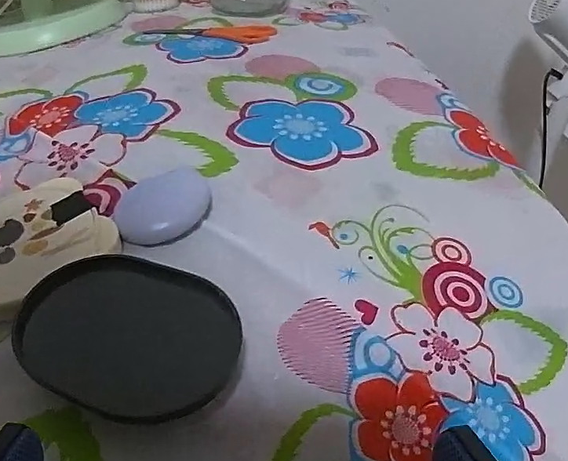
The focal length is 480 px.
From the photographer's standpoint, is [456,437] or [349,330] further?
[349,330]

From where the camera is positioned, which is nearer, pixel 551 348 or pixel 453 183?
pixel 551 348

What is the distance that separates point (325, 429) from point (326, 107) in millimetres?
212

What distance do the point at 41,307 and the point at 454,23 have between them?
68.5cm

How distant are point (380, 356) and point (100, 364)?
0.285ft

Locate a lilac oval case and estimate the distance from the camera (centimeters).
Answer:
(162, 208), 19.3 centimeters

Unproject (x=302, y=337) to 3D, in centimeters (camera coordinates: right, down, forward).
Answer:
(0.6, 3.5, 15.6)

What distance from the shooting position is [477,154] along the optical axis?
0.261 meters

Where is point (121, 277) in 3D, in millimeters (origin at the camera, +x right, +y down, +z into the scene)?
(-53, 15, 153)

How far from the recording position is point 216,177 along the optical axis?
0.227m

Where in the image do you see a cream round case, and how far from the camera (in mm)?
[25, 251], 172 mm

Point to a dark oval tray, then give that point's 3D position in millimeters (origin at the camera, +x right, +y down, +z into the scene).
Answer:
(127, 337), at (-46, 31, 135)

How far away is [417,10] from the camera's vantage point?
2.046 feet

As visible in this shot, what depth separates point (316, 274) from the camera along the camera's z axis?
0.178m

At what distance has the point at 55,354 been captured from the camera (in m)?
0.127

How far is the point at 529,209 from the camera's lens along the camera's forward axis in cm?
22.2

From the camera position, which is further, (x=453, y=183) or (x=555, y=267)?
(x=453, y=183)

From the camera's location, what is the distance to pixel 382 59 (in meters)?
0.375

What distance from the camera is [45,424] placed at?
12.4 cm

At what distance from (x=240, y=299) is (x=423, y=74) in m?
0.272
